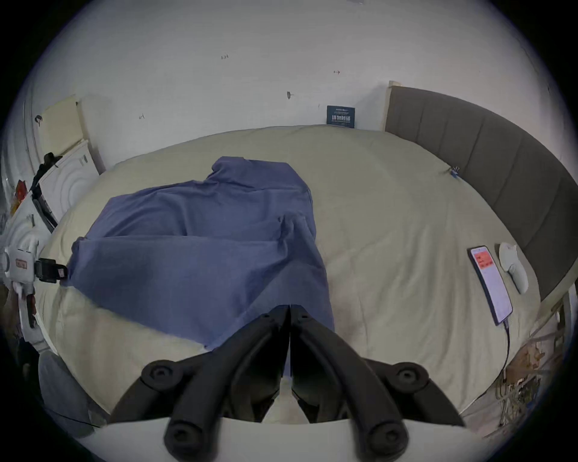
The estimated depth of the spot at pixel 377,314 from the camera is 16.5 centimeters.
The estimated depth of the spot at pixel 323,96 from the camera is 76.1 centimeters.
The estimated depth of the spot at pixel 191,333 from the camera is 15.6 centimeters.
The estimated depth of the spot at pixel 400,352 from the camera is 13.0 centimeters.
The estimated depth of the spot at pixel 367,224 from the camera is 26.0 centimeters.
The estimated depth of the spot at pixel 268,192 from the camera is 31.2 centimeters.
